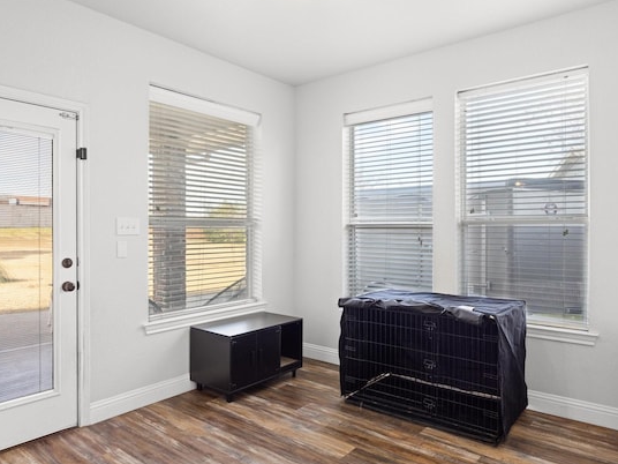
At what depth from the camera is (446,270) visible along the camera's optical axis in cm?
365

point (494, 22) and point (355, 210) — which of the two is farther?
point (355, 210)

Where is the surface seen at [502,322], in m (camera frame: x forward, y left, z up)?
(2.74, -1.14, -0.53)

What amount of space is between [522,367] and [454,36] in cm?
241

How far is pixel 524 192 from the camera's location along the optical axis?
336 centimetres

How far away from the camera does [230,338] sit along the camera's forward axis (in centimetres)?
333

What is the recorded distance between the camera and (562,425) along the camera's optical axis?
9.91ft

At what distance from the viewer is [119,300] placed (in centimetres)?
319

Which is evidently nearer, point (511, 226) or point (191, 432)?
point (191, 432)

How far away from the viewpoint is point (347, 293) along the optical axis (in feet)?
14.3

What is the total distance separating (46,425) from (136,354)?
2.25 feet

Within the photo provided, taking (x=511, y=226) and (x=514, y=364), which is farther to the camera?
(x=511, y=226)

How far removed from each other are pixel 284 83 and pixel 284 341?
2.46m

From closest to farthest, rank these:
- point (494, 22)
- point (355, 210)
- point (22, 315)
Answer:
point (22, 315)
point (494, 22)
point (355, 210)

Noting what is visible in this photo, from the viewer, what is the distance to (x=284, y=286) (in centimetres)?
455

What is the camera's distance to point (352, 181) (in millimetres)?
4344

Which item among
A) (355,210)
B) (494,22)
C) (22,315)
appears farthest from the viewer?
(355,210)

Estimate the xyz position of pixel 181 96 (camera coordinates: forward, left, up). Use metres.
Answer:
(3.61, 1.00, 1.07)

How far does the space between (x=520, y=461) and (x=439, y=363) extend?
2.34 feet

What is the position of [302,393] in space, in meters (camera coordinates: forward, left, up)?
(3.59, 0.05, -1.25)

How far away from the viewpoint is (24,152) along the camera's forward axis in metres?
2.72

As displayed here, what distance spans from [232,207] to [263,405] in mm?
1702

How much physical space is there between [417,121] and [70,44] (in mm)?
2639
